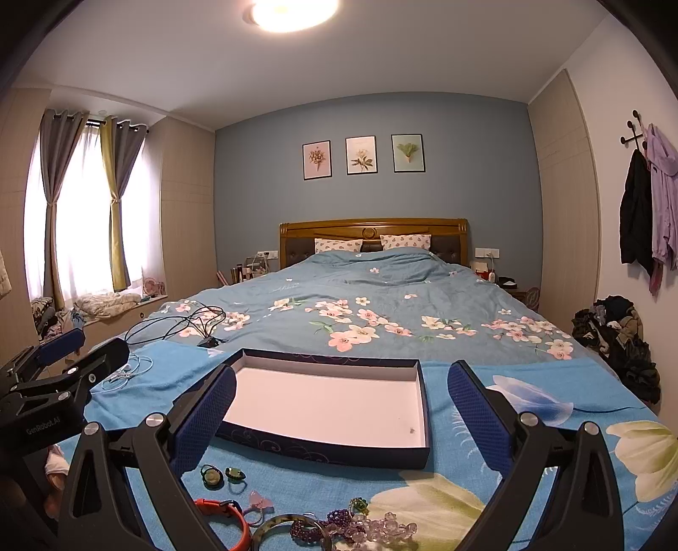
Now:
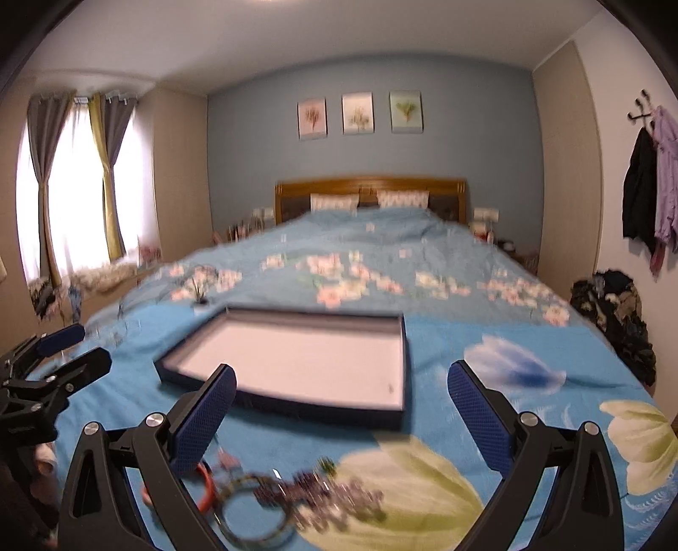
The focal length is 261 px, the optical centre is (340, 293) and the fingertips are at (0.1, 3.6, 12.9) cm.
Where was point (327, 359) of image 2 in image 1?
[348, 404]
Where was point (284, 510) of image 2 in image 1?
[320, 545]
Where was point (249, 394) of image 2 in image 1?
[274, 436]
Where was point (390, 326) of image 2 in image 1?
[406, 371]
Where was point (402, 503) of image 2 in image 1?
[432, 533]
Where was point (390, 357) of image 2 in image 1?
[409, 401]
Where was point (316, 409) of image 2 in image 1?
[343, 450]
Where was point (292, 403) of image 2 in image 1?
[319, 445]
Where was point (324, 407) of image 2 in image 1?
[351, 447]
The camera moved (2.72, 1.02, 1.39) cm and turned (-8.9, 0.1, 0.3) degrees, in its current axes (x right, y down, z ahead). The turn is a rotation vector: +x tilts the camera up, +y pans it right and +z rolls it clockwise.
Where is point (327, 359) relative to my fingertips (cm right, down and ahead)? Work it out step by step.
In image 1: (348, 404)
Lens distortion: small
Without the rotation = (348, 404) rotated by (8.9, -0.1, -0.3) degrees = (348, 359)
Parallax in x = 348 - 327 = 21 px
Pixels from centre = 348 - 340 = 8 px
Depth = (focal length * move right - pixels from centre * move ahead) / parallax = (261 * 2.72 - 8 * 1.39) / 21 = (709.92 - 11.12) / 21 = 698.8 / 21 = 33.3 cm
Right of the camera = (x - centre x) * depth / focal length = (327 - 340) * 33.3 / 261 = -1.7 cm
Down from the camera = (y - centre y) * depth / focal length = (359 - 293) * 33.3 / 261 = 8.4 cm
Offset = (right, down, depth) - fingertips = (-1.7, 8.4, 33.3) - (0.1, 3.6, 12.9) = (-1.8, 4.8, 20.4) cm
Between the fingers? no
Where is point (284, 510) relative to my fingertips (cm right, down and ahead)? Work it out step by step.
In image 1: (320, 545)
Lens distortion: too large to triangulate
Depth by eye ≈ 13.9 cm
Right of the camera ≈ -4.1 cm
Down from the camera ≈ 15.9 cm
Offset = (right, down, depth) - fingertips = (-4.1, 15.9, 13.9) - (0.1, 3.6, 12.9) = (-4.2, 12.3, 1.0) cm
Between the fingers? no
